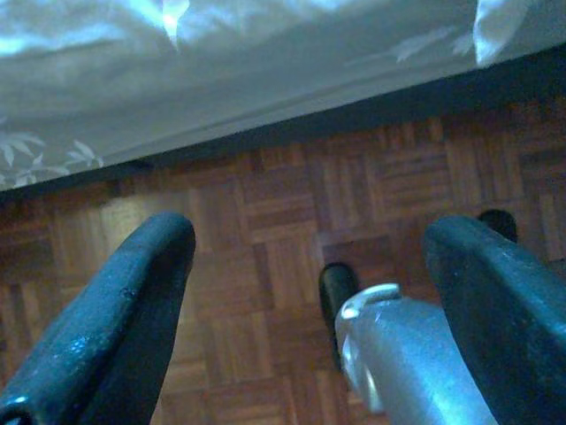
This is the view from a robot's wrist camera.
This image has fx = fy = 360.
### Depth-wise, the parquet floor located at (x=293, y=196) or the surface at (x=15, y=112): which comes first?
the surface at (x=15, y=112)

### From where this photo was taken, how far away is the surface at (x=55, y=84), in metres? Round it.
about 0.27 m

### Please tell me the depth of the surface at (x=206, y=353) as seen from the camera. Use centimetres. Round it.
about 67 cm

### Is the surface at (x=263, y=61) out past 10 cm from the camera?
yep

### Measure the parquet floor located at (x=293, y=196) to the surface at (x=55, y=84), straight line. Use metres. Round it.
about 0.43 m

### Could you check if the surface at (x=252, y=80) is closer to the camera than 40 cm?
yep

